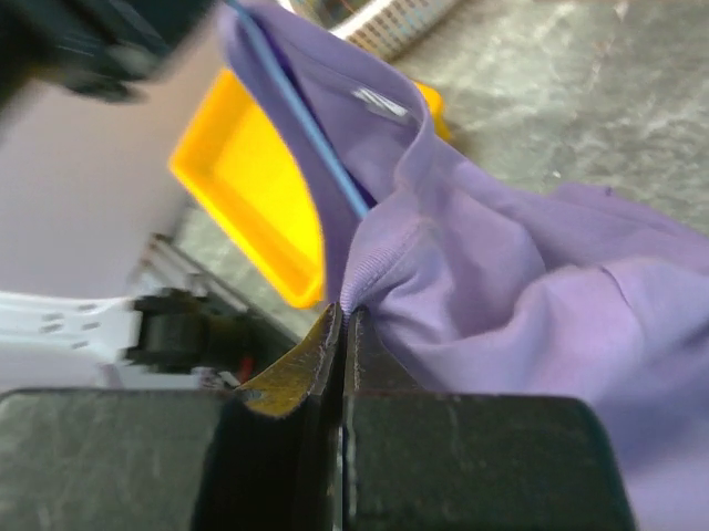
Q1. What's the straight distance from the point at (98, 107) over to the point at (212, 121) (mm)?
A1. 157 millimetres.

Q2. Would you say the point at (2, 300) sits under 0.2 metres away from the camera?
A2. No.

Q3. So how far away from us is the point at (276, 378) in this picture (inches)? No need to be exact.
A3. 3 inches.

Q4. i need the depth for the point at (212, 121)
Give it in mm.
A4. 638 millimetres.

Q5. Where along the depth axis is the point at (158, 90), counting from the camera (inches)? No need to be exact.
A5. 26 inches.

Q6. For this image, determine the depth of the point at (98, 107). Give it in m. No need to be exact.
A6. 0.61 metres.

